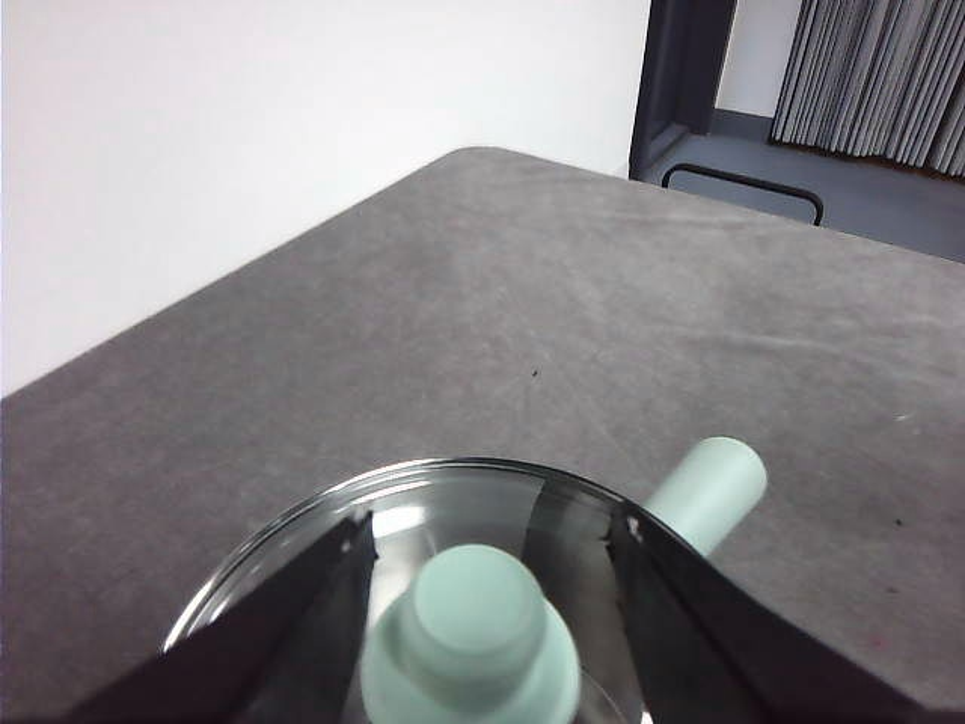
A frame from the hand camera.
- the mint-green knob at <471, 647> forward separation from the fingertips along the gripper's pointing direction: 0.2 in
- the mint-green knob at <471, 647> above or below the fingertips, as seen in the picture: below
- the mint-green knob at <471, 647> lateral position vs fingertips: left: 0.2 in
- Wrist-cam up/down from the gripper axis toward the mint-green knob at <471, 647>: down
